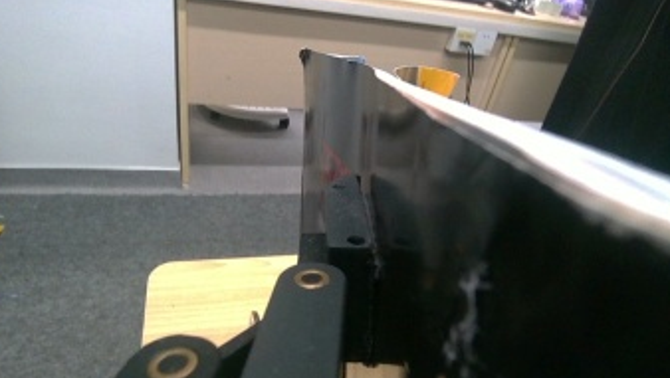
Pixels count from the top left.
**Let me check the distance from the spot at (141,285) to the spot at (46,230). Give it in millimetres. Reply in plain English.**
Taking depth into account, the spot at (141,285) and the spot at (46,230) are 390 mm apart.

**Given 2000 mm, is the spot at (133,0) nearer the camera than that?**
Yes.

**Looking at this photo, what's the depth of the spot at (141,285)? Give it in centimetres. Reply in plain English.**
From the lens, the spot at (141,285) is about 118.1 cm away.

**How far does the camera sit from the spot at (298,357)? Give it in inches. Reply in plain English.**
The spot at (298,357) sits 2.2 in from the camera.

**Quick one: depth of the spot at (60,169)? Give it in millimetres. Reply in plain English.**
In camera coordinates, the spot at (60,169) has a depth of 1433 mm.

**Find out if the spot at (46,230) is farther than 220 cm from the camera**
No.

